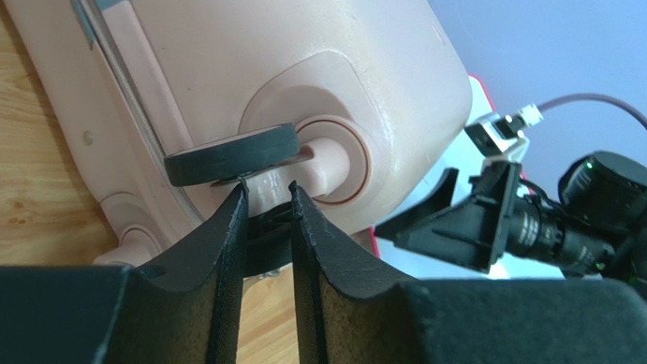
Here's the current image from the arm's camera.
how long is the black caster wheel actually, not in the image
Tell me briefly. Somewhere around 5.4cm.
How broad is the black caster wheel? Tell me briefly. Maybe 1.5cm.
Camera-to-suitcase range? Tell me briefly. Close to 21.4cm.
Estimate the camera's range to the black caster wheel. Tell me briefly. Depth: 15.6cm.
